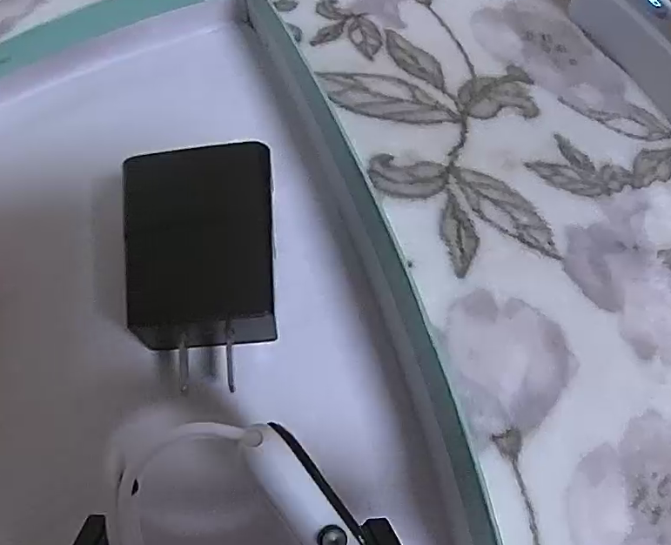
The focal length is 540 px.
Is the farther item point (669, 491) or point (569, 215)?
point (569, 215)

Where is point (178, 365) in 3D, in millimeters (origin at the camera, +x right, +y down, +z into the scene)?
(-45, 26, 147)

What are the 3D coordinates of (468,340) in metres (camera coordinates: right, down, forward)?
(0.041, 0.019, 0.158)

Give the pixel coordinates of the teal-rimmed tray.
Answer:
(405, 295)

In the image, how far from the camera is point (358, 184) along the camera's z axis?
147 millimetres

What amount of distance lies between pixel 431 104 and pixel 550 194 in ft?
0.181

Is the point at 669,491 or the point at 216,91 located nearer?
the point at 669,491

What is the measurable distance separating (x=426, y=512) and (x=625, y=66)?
22.3 centimetres

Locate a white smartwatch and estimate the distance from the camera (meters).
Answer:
(265, 539), 0.127 meters

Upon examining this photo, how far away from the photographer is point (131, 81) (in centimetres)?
19.6

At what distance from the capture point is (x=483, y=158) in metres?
0.189

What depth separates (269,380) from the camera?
14.6 centimetres

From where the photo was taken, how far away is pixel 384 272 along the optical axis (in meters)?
0.145

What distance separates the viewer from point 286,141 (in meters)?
0.183

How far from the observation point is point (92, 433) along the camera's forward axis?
13.7cm

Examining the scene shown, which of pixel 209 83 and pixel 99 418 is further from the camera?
pixel 209 83

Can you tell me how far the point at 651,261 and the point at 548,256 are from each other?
0.046 meters

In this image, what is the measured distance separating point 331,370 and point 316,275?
0.030 metres

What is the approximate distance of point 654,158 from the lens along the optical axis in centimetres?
19.8
